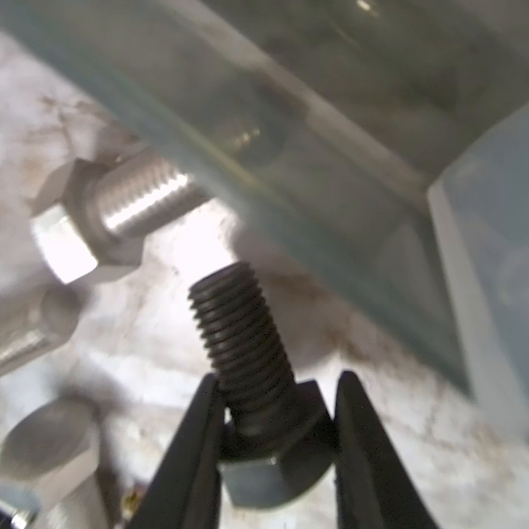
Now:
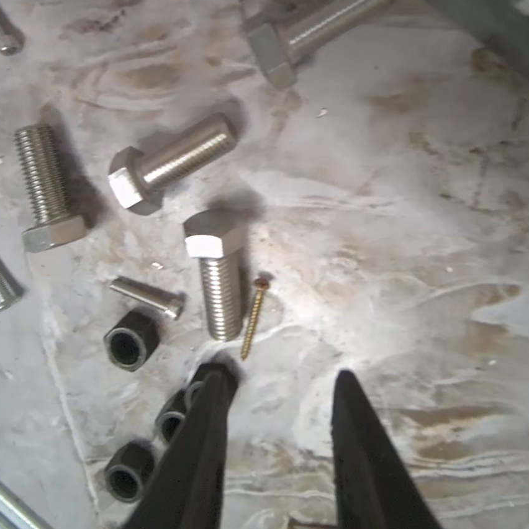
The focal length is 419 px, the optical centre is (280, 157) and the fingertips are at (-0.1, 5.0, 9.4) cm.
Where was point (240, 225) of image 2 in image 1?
[93, 436]
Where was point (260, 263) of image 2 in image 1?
[134, 468]
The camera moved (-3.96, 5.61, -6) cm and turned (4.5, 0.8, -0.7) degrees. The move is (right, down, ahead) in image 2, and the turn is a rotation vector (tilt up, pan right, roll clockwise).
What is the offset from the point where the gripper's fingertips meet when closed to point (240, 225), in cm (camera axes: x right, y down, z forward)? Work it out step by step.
Match in image 1: (93, 436)
Lens distortion: small
Without the rotation = (93, 436) rotated by (-4.5, -0.8, 0.7) degrees = (71, 486)
Shift in y = 486 - 225 = 261 px
Pixels from centre = 486 - 157 = 329 px
Depth = (focal length × move down - pixels from centre × move ahead) / shift = (419 × 5.61 - 329 × (-6)) / 261 = (2350.59 - (-1974)) / 261 = 4324.59 / 261 = 16.6 cm
Right of the camera ≈ -1.6 cm
Down from the camera ≈ 2.5 cm
From the fingertips = (right, down, depth) - fingertips = (-1.6, 2.5, 16.6) - (-0.1, 5.0, 9.4) = (-1.5, -2.5, 7.2) cm
If I closed now, would that point be between the fingertips? no
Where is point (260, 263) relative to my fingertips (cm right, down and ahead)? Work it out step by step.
Match in image 1: (134, 468)
Lens distortion: small
Without the rotation = (134, 468) rotated by (-4.5, -0.8, 0.7) degrees = (113, 522)
Shift in y = 522 - 263 = 259 px
Pixels from centre = 522 - 157 = 365 px
Depth = (focal length × move down - pixels from centre × move ahead) / shift = (419 × 5.61 - 365 × (-6)) / 259 = (2350.59 - (-2190)) / 259 = 4540.59 / 259 = 17.5 cm
Right of the camera ≈ -0.8 cm
Down from the camera ≈ 4.2 cm
From the fingertips = (right, down, depth) - fingertips = (-0.8, 4.2, 17.5) - (-0.1, 5.0, 9.4) = (-0.7, -0.8, 8.1) cm
If I closed now, would that point be between the fingertips? no
